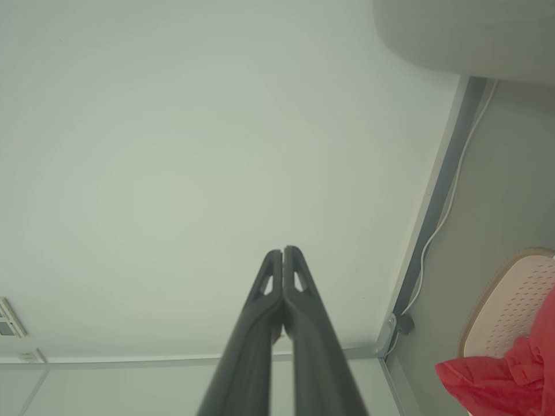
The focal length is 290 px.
The surface at (447,400) and the surface at (143,30) sit about 1113 millimetres from each other.
The camera depth at the surface at (333,135) is 692 millimetres.
The surface at (217,115) sits 648 millimetres from the camera.
The surface at (528,181) sits 527 millimetres from the camera.
The camera depth at the surface at (143,30) is 568 millimetres.
Seen from the camera, the surface at (351,132) lies at a depth of 693 millimetres.
Measured from the camera, the surface at (403,290) is 891 millimetres away.
